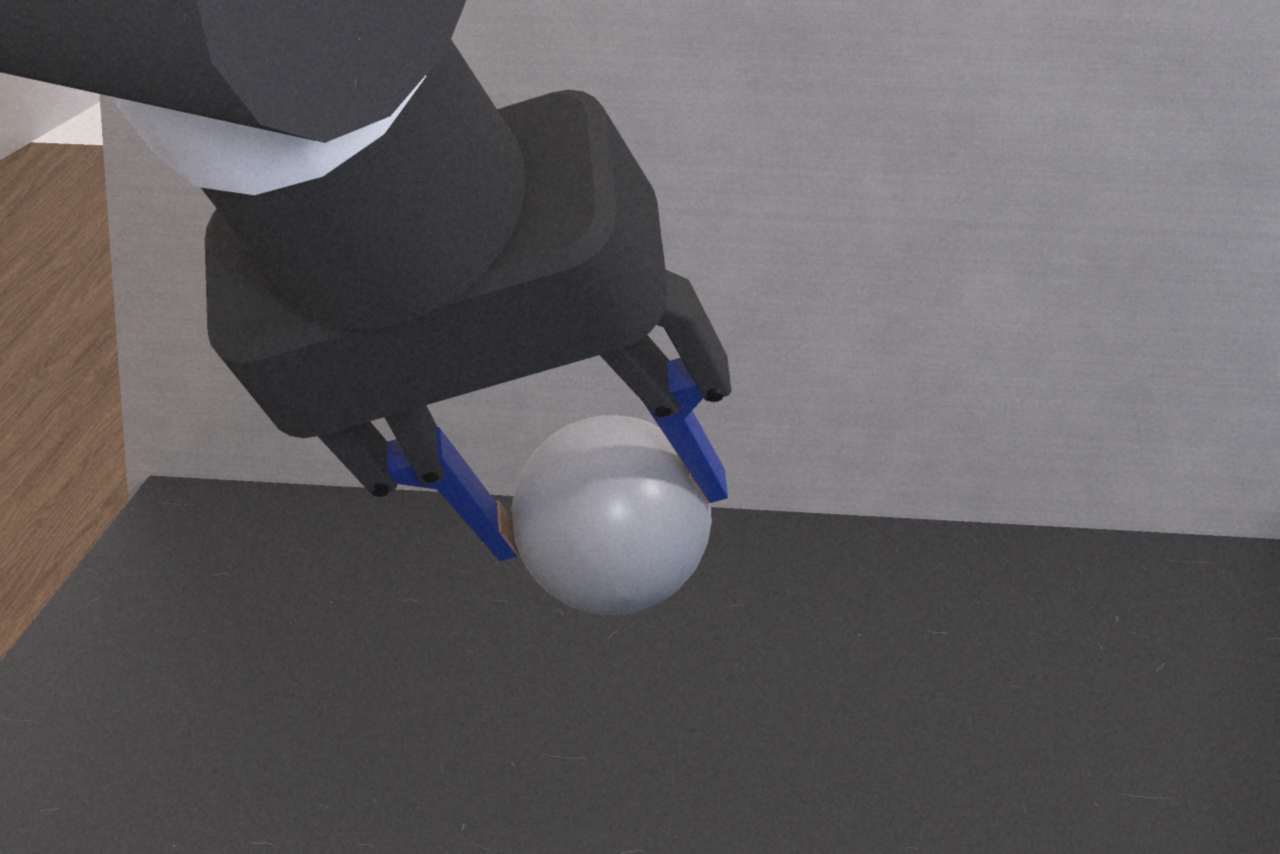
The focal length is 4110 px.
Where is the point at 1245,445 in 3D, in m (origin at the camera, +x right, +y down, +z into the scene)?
(0.279, 0.009, 1.892)

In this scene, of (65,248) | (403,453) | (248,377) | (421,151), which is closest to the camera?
(421,151)

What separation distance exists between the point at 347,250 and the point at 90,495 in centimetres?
325.9

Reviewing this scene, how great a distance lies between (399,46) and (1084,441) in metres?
1.015

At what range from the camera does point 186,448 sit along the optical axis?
1998mm

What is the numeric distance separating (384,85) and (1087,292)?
0.987 m

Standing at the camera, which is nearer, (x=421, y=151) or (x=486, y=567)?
(x=421, y=151)

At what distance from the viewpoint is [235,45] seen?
88.5cm

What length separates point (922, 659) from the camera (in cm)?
179.1

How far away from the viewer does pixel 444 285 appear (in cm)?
101.7

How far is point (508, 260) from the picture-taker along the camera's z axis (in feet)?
3.366

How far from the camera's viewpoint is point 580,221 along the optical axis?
1.024 metres

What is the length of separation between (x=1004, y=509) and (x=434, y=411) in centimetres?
27.6

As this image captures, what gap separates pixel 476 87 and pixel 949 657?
32.26 inches

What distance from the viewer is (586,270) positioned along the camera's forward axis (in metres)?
1.025

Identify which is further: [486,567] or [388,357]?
[486,567]

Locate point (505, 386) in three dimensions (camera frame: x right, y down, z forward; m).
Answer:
(-0.064, -0.019, 1.954)

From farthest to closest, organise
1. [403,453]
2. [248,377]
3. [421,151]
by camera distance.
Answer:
[403,453] → [248,377] → [421,151]

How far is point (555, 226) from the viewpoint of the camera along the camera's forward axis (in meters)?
1.026

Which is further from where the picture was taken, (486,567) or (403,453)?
(486,567)

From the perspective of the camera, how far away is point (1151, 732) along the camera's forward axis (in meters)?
1.719

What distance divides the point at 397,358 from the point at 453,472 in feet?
0.301

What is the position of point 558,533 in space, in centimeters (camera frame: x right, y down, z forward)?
(-2.3, 3.0, 114.3)
